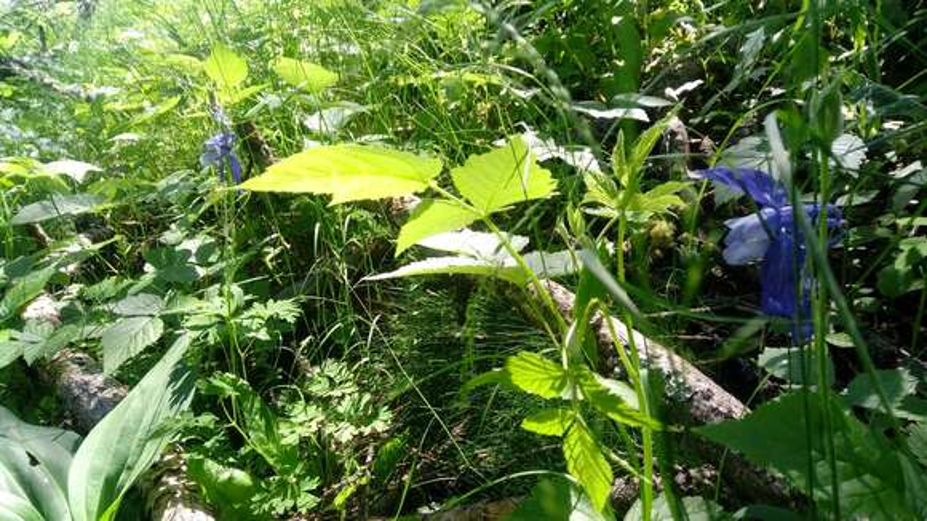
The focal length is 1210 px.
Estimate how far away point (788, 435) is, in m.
0.486
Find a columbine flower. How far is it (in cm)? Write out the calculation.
Position in the image: (772, 243)
Edges: (742, 168), (809, 334)
Span in pixels = √((809 − 742)² + (334 − 168)²) = 179 px
Real span ≈ 7.7 cm
Distance from the camera = focal length × real span / span in pixels = 1210 × 7.7 / 179 = 52.1 cm
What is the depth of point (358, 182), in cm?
50.2
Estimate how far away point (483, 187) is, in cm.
52.4
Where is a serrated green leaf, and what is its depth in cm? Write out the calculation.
Position in the image: (349, 173)
Edges: (242, 184), (440, 170)
Span in pixels = √((440 − 242)² + (184 − 170)²) = 198 px
Real span ≈ 8.3 cm
Distance from the camera = focal length × real span / span in pixels = 1210 × 8.3 / 198 = 50.7 cm
